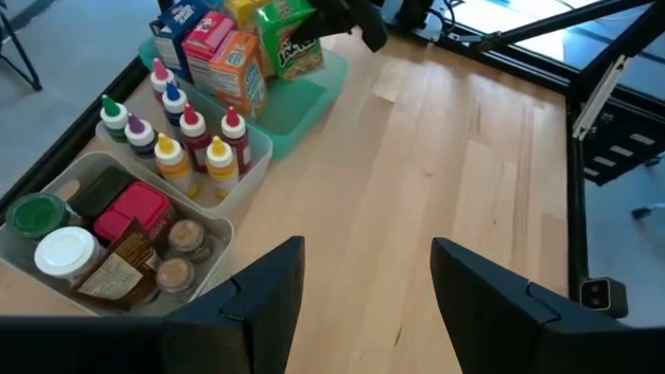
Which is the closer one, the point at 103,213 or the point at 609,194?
the point at 103,213

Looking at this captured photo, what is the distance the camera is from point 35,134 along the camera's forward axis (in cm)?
136.1

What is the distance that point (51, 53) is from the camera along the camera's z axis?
5.105 ft

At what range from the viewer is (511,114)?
64.7 cm

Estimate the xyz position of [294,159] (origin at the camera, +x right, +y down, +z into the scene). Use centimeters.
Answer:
(-5.7, -4.1, 51.7)

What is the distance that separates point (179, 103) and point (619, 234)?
197.5 cm

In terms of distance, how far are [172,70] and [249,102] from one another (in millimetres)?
121

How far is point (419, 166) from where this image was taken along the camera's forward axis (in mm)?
550

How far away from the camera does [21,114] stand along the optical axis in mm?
1390

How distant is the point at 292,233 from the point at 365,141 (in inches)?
7.77

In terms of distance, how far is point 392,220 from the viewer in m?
0.496

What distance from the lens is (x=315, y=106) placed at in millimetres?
500

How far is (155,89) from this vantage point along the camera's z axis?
42.1 cm

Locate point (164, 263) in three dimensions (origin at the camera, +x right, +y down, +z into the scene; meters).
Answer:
(-0.174, 0.079, 0.355)

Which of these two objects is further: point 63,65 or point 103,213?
point 63,65

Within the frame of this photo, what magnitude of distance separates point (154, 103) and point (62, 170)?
150 mm

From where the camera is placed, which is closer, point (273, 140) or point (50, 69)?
point (273, 140)

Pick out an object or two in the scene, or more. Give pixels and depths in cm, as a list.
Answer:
- jar tub (68, 251): 30.2 cm
